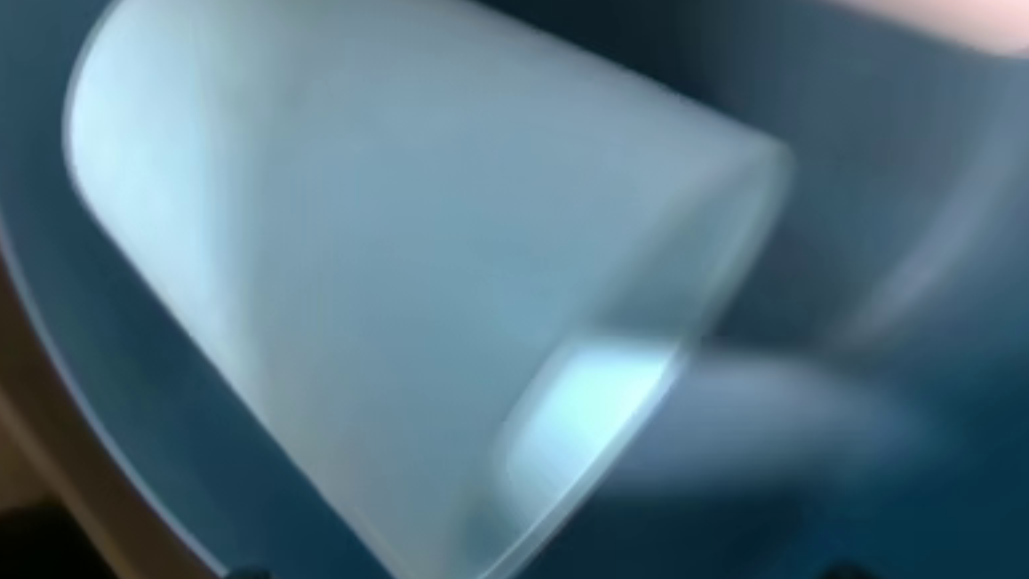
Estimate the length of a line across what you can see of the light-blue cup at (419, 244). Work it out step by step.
Physical size ≈ 9.8 cm
Opposite edges: (105, 13), (649, 413)
Size in the image = √((649 - 105)² + (413 - 13)²) = 675 px
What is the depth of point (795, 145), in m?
0.142
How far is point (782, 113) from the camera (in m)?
0.142
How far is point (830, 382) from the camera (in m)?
0.148
